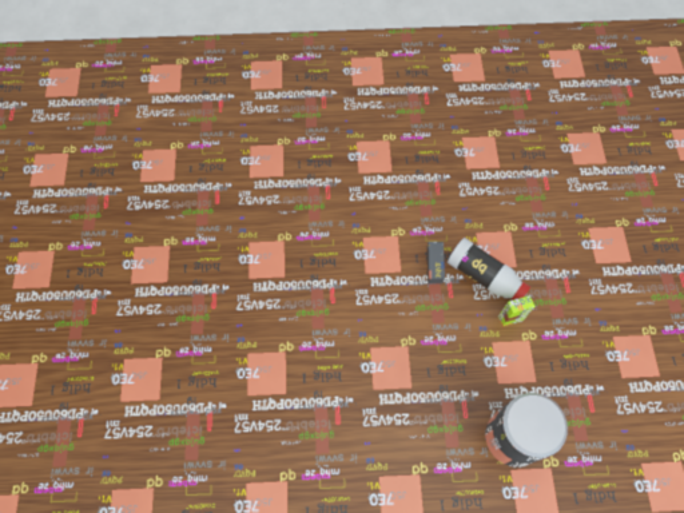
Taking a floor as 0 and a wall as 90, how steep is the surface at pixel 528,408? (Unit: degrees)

about 0°

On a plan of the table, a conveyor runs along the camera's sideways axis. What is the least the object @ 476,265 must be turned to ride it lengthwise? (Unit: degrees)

about 37°

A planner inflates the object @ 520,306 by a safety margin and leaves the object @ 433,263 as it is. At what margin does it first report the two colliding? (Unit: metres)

about 0.09m

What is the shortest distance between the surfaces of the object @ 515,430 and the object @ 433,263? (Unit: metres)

about 0.19m

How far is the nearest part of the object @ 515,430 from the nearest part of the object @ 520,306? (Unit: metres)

about 0.12m

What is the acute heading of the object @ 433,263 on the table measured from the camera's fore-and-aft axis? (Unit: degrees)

about 1°

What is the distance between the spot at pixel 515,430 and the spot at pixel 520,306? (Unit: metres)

about 0.18m

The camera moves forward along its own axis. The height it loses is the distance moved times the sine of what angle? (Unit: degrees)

about 66°

